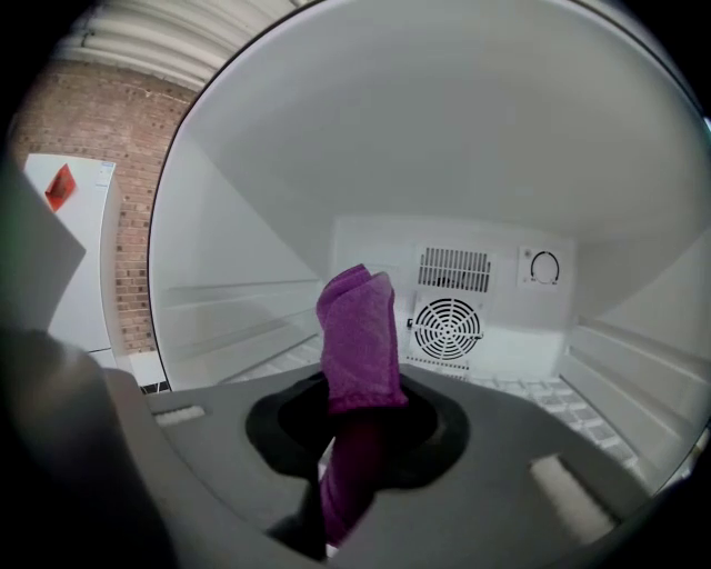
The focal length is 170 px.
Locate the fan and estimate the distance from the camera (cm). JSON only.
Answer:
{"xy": [447, 330], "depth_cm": 18.2}

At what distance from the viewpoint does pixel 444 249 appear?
0.183 m

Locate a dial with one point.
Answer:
[546,267]

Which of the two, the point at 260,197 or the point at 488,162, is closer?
the point at 488,162

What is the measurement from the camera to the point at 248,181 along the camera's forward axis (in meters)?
0.110

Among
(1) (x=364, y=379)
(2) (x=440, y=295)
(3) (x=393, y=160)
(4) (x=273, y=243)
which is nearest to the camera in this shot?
(1) (x=364, y=379)

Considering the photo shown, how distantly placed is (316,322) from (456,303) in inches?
7.40

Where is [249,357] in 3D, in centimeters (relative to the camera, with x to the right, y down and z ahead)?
(-10.7, 7.3, 14.0)

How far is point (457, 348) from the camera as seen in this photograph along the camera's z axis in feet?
0.580

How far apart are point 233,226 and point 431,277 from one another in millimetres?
205

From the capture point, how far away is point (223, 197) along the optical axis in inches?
3.89

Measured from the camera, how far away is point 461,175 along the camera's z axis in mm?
98

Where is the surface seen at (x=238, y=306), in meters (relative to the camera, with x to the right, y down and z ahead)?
(-0.104, 0.021, 0.127)

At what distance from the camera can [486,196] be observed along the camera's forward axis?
0.117 metres

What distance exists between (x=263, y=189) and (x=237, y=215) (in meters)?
0.033

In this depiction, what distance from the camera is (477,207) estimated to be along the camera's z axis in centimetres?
14.1

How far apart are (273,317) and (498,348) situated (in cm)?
25.8

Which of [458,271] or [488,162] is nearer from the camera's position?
[488,162]

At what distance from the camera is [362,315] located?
0.321 feet

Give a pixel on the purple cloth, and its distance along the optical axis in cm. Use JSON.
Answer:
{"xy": [358, 328], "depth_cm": 9.4}
